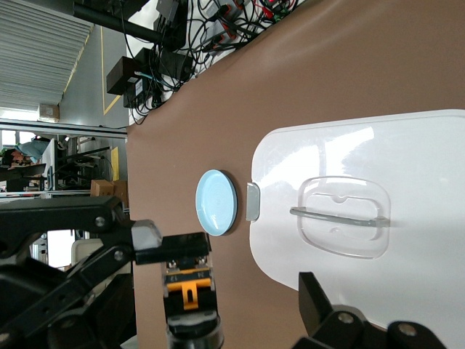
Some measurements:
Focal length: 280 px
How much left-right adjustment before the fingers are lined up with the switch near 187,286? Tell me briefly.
To be in line with the switch near 187,286, the fingertips should slide 2.2 centimetres left.
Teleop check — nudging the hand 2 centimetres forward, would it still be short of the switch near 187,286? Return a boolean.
true
